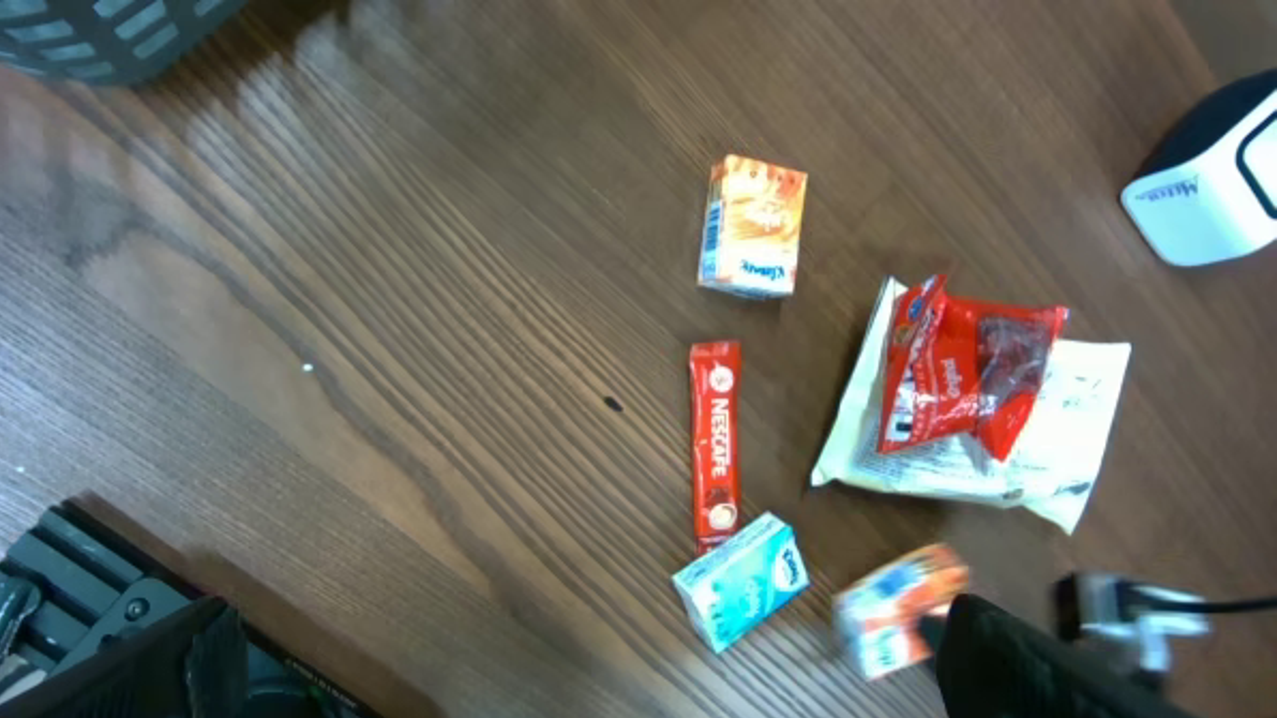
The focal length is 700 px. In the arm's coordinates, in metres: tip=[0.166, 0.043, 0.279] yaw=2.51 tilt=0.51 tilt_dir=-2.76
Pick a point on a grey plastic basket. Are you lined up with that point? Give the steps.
Grey plastic basket: pixel (99, 41)
Spot straight below the gripper: (435, 433)
Offset right in the image: about -0.135 m
Offset up in the image: about 0.160 m
Image right, in the arm's axes = (cos(yaw), sin(yaw)) = (cos(2.51), sin(2.51)) = (-0.807, 0.590)
Image up, in the arm's axes = (-sin(yaw), cos(yaw)) = (-0.590, -0.807)
Move = offset right * image right + offset up * image up = -0.135 * (-0.807, 0.590) + 0.160 * (-0.590, -0.807) = (0.015, -0.209) m
Goal = tip + move = (0.166, 0.043) + (0.015, -0.209) = (0.181, -0.166) m
Distance to move = sqrt(0.015^2 + (-0.209)^2) = 0.210 m
Lined up (within 0.02 m)? 0.210 >= 0.02, so no
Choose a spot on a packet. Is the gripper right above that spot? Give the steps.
Packet: pixel (750, 236)
Spot straight below the gripper: (435, 433)
Offset right in the image: about 0.173 m
Offset up in the image: about 0.112 m
Image right, in the arm's axes = (cos(yaw), sin(yaw)) = (cos(2.51), sin(2.51)) = (-0.807, 0.590)
Image up, in the arm's axes = (-sin(yaw), cos(yaw)) = (-0.590, -0.807)
Move = offset right * image right + offset up * image up = 0.173 * (-0.807, 0.590) + 0.112 * (-0.590, -0.807) = (-0.206, 0.012) m
Goal = tip + move = (0.166, 0.043) + (-0.206, 0.012) = (-0.040, 0.055) m
Distance to move = sqrt((-0.206)^2 + 0.012^2) = 0.206 m
Lined up (within 0.02 m)? 0.206 >= 0.02, so no
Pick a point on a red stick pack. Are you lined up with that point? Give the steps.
Red stick pack: pixel (716, 361)
Spot straight below the gripper: (435, 433)
Offset right in the image: about 0.162 m
Offset up in the image: about 0.041 m
Image right, in the arm's axes = (cos(yaw), sin(yaw)) = (cos(2.51), sin(2.51)) = (-0.807, 0.590)
Image up, in the arm's axes = (-sin(yaw), cos(yaw)) = (-0.590, -0.807)
Move = offset right * image right + offset up * image up = 0.162 * (-0.807, 0.590) + 0.041 * (-0.590, -0.807) = (-0.155, 0.062) m
Goal = tip + move = (0.166, 0.043) + (-0.155, 0.062) = (0.011, 0.105) m
Distance to move = sqrt((-0.155)^2 + 0.062^2) = 0.167 m
Lined up (within 0.02 m)? 0.167 >= 0.02, so no
